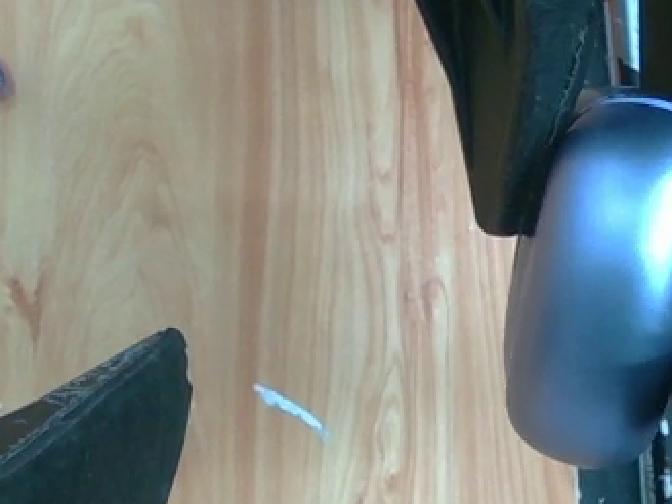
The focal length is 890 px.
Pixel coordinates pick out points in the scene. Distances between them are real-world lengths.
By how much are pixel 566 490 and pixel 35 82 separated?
0.251 meters

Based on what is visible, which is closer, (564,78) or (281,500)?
(564,78)

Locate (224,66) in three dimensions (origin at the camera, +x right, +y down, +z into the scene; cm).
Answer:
(-4.2, -7.2, 35.0)

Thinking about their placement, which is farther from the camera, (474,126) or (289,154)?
(289,154)

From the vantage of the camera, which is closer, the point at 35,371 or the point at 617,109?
the point at 617,109

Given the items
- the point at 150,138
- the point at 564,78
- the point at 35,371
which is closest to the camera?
the point at 564,78

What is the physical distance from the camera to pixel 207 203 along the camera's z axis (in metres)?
0.338

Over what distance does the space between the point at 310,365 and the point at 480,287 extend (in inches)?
2.91

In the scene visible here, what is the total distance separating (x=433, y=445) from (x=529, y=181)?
20.9cm

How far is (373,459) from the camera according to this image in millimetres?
328

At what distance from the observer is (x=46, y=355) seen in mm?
318

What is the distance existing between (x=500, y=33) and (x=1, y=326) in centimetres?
23.8

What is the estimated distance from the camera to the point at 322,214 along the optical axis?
0.344m

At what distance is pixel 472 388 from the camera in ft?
1.114

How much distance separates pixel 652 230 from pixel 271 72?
0.800 feet

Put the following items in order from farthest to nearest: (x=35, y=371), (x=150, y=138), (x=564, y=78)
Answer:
(x=150, y=138)
(x=35, y=371)
(x=564, y=78)

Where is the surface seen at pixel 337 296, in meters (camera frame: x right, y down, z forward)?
(0.001, 0.017, 0.339)

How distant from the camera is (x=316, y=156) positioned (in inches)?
13.72

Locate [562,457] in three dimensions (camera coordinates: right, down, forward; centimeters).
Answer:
(3.8, 3.4, 14.5)

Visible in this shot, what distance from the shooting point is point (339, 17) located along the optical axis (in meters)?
0.362

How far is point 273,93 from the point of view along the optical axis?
1.152 feet

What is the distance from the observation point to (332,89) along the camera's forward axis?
0.356m

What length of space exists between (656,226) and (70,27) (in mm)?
271
